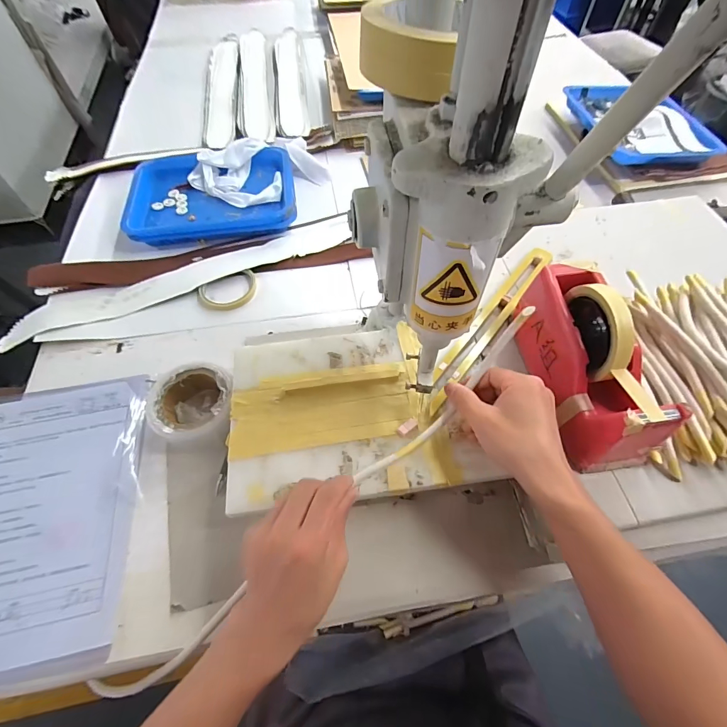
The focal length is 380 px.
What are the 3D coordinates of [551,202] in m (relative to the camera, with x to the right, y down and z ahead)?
(0.135, -0.116, 0.273)

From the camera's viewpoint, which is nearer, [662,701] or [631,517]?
[662,701]

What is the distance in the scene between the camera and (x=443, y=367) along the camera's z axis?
1.424 feet

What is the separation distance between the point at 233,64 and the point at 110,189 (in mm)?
473

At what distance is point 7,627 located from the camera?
0.360m

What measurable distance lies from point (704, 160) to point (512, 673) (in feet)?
2.945

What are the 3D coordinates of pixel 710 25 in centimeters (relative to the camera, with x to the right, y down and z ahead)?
(14.1, -13.7, 15.4)

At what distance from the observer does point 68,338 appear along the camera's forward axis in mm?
532

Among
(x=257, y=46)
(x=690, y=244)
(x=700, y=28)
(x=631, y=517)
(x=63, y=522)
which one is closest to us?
(x=700, y=28)

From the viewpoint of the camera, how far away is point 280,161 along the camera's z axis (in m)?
0.713

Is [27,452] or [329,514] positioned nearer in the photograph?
[329,514]

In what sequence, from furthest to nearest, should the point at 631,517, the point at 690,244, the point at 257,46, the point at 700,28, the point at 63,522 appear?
the point at 257,46, the point at 690,244, the point at 63,522, the point at 631,517, the point at 700,28

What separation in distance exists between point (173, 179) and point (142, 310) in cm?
34.9

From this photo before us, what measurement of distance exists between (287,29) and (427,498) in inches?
51.01

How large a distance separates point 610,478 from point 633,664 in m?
0.150

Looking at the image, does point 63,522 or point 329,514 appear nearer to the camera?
point 329,514

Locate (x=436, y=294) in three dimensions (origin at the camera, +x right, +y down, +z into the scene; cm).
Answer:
(5.0, -4.8, 26.3)

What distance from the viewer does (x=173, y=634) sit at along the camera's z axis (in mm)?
362

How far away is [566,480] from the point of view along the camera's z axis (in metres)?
0.311

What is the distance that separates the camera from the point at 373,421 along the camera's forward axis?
16.31 inches

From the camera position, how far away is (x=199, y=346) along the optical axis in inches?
20.96

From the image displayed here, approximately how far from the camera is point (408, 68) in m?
0.241

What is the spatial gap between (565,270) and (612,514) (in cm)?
24.7
